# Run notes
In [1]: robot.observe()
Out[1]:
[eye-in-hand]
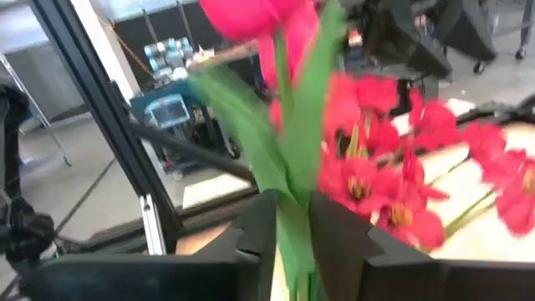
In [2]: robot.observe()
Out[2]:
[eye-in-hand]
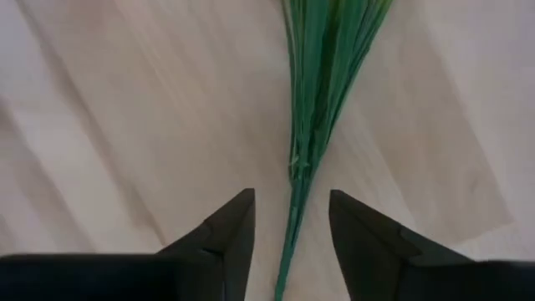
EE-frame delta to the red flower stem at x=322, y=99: 2 cm right; 3 cm up; 5 cm forward
